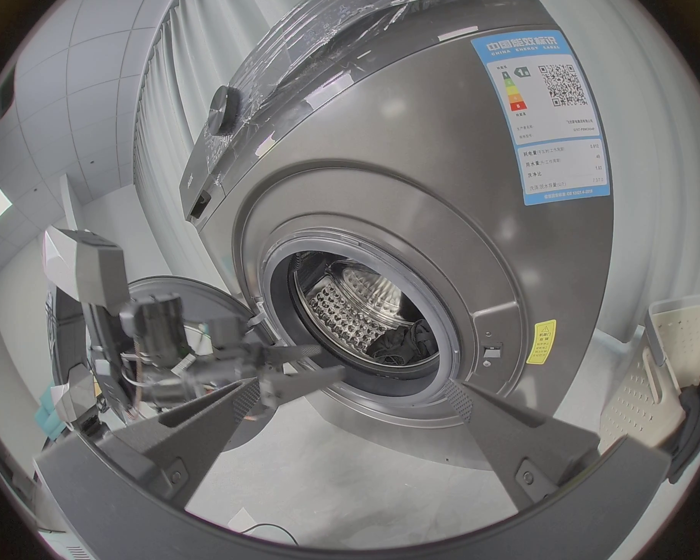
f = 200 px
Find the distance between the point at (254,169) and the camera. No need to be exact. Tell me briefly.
19 centimetres from the camera.

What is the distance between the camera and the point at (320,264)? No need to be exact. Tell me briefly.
Estimated at 58 centimetres.

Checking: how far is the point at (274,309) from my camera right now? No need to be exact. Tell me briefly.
Approximately 35 centimetres.

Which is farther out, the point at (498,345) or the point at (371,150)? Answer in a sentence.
The point at (498,345) is deeper.

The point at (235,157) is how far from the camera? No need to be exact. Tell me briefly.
Roughly 19 centimetres from the viewpoint.

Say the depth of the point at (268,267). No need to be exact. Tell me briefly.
About 28 centimetres.

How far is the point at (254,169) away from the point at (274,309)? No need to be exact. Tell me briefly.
roughly 24 centimetres

